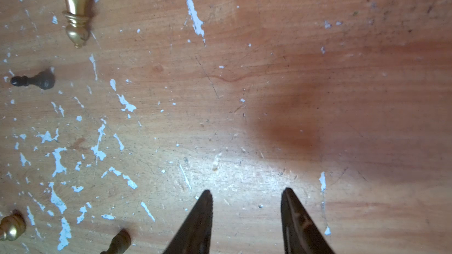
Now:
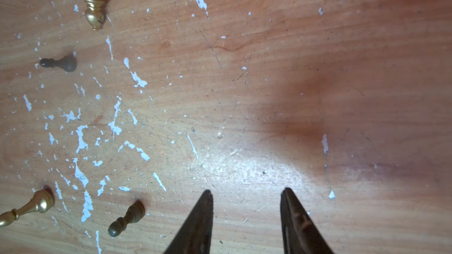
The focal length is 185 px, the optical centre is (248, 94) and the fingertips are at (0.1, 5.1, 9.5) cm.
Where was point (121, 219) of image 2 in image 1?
[105, 252]
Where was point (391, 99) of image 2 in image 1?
[388, 141]
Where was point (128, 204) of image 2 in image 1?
[112, 233]
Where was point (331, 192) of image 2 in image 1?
[327, 228]
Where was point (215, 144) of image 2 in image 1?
[209, 176]
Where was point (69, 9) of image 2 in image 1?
[47, 20]
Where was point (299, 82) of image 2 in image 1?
[299, 119]
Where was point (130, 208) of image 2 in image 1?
[115, 239]
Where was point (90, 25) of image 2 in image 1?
[72, 41]
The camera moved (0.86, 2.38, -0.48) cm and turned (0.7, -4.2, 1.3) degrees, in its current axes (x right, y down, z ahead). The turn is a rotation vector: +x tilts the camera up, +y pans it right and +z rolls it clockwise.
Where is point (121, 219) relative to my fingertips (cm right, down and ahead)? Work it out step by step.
Same point in image 1: (105, 252)
Lens distortion: small
With the camera's turn undone = (105, 252) rotated by (-0.7, 4.2, -1.3) degrees = (128, 251)
Shift in y = 251 - 219 = 32 px
Pixels from centre = 251 - 94 = 157 px
Depth = (focal length · move down - pixels from centre · move ahead) / shift = (185 · 2.38 - 157 · (-0.48)) / 32 = (440.3 - (-75.36)) / 32 = 515.66 / 32 = 16.1 cm
Right of the camera ≈ -11.1 cm
Down from the camera ≈ 10.2 cm
From the fingertips = (right, down, depth) - fingertips = (-11.1, 10.2, 16.1) - (0.1, 5.1, 9.5) = (-11.2, 5.1, 6.6) cm
Would the fingertips close on that exact spot? no
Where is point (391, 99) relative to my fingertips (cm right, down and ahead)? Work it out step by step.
Same point in image 1: (388, 141)
Lens distortion: small
With the camera's turn undone = (388, 141) rotated by (-0.7, 4.2, -1.3) degrees = (412, 143)
Shift in y = 143 - 99 = 44 px
Pixels from centre = 143 - 94 = 49 px
Depth = (focal length · move down - pixels from centre · move ahead) / shift = (185 · 2.38 - 49 · (-0.48)) / 44 = (440.3 - (-23.52)) / 44 = 463.82 / 44 = 10.5 cm
Right of the camera = (x - centre x) · depth / focal length = (391 - 248) · 10.5 / 185 = 8.1 cm
Down from the camera = (y - centre y) · depth / focal length = (99 - 94) · 10.5 / 185 = 0.3 cm
From the fingertips = (right, down, depth) - fingertips = (8.1, 0.3, 10.5) - (0.1, 5.1, 9.5) = (8.0, -4.8, 1.0) cm
Would the fingertips close on that exact spot? no
